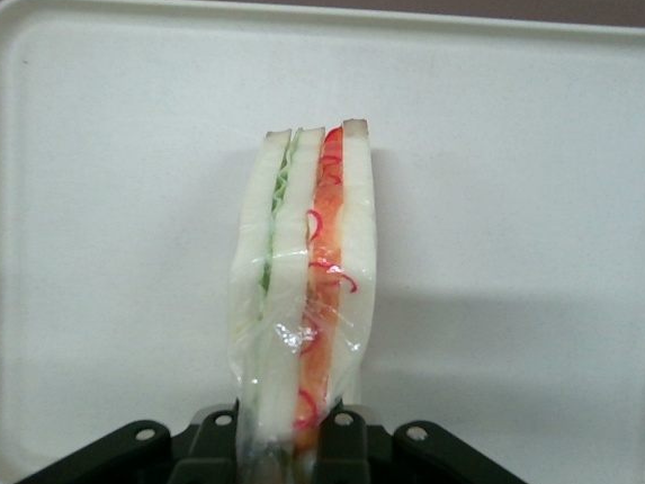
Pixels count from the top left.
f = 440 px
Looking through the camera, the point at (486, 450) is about 239 millimetres away.
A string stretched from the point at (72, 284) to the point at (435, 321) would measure 198 millimetres.
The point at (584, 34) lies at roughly 223 millimetres from the camera.
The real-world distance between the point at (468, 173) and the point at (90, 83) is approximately 206 millimetres.
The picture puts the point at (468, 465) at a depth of 97 millimetres.
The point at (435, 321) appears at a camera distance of 235 millimetres.
